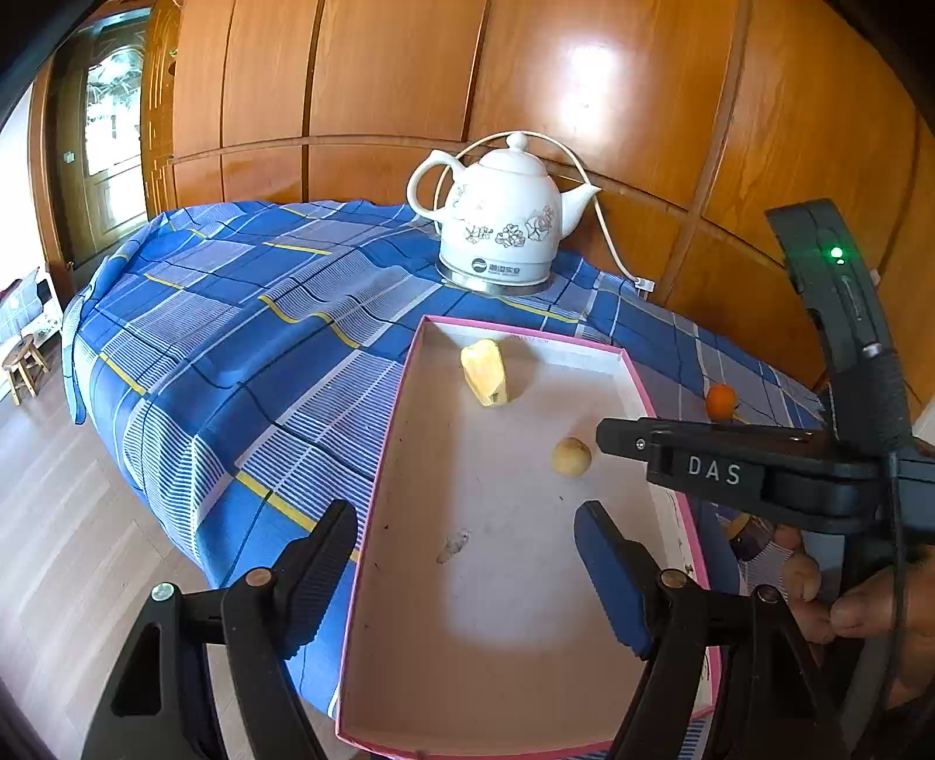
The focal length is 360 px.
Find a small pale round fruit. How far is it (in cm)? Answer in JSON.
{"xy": [570, 455], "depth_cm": 22.3}
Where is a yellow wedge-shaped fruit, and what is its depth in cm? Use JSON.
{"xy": [482, 360], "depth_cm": 26.0}
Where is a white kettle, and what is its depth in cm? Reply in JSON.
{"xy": [504, 214], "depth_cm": 35.0}
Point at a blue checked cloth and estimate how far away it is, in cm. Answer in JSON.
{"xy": [235, 349], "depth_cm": 27.5}
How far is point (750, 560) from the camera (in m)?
0.20
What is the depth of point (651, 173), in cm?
39.8
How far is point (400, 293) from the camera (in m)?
0.38
